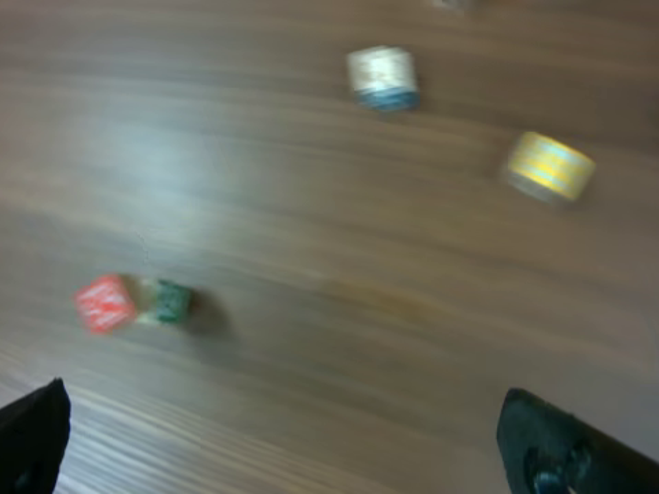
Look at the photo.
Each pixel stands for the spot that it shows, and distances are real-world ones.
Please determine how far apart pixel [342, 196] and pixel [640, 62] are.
About 235 mm.
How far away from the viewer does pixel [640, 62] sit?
About 344 mm.
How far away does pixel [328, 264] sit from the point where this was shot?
About 352 mm.
